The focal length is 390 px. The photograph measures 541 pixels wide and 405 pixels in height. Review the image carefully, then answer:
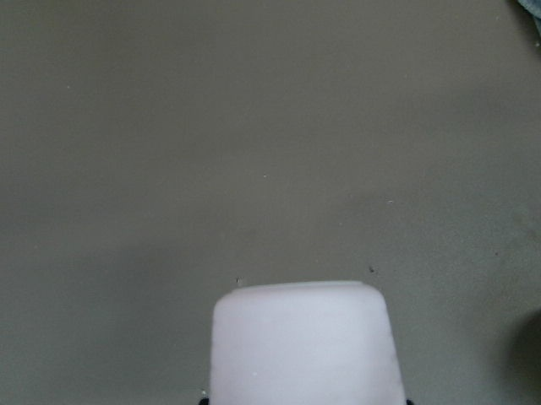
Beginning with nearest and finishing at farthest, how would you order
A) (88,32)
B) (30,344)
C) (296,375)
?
(296,375) → (30,344) → (88,32)

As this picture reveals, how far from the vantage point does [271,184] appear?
0.28 metres

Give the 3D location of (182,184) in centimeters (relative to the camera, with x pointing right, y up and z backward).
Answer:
(-6.3, 1.2, -27.6)

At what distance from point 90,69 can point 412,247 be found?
263 mm

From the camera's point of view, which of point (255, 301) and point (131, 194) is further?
point (131, 194)

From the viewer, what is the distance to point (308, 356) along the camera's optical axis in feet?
0.34

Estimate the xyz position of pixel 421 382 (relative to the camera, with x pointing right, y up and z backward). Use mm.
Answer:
(104, -126, -270)

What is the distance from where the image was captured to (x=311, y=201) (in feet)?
0.92

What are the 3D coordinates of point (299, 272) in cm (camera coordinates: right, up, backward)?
(2.0, -5.0, -27.4)

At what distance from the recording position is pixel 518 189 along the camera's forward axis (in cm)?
28.8

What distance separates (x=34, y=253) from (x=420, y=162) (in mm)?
279

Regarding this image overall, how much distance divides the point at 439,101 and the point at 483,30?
68mm

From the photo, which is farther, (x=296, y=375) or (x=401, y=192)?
(x=401, y=192)

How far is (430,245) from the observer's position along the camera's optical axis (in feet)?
0.92

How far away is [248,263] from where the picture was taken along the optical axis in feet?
0.89

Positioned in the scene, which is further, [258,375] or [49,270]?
[49,270]

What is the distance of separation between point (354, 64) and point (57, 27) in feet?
0.71

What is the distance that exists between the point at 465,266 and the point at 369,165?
99 millimetres

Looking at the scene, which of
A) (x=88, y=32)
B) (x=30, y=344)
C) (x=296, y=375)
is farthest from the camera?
(x=88, y=32)

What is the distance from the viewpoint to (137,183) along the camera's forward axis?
274 millimetres

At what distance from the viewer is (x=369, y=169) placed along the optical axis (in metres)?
0.28

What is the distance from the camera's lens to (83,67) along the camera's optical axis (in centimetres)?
28.0

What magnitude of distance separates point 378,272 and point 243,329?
188 mm
